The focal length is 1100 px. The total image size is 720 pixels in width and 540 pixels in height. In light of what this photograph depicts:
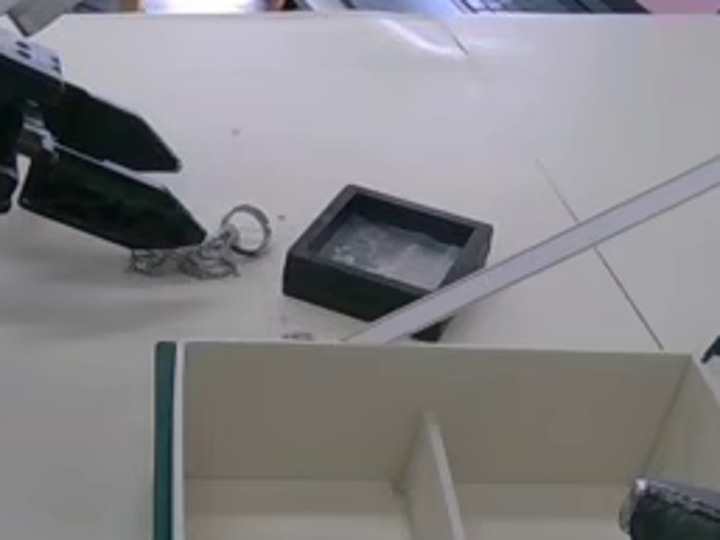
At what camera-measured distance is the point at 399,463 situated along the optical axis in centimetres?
36.0

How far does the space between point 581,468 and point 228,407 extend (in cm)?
11.8

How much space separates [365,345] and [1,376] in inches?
5.65

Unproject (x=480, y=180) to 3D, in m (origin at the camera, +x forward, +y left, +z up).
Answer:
(0.559, -0.056, 0.041)

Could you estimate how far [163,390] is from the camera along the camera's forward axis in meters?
0.32

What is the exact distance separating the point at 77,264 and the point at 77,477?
12.8 centimetres

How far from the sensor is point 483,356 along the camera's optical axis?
0.35 metres

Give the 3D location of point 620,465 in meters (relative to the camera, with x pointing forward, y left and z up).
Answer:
(0.372, -0.084, -0.065)

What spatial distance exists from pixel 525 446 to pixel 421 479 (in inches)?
1.54

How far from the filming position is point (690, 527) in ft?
0.32

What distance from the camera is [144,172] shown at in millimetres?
487

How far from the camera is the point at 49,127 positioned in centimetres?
41.8

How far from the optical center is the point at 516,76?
2.187 ft

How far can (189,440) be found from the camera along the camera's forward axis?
347 mm

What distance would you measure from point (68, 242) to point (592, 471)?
23.9 cm

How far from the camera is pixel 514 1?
1.17m

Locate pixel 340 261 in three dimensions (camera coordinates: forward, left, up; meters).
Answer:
(0.453, 0.009, 0.002)

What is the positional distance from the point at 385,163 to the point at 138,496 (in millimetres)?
258
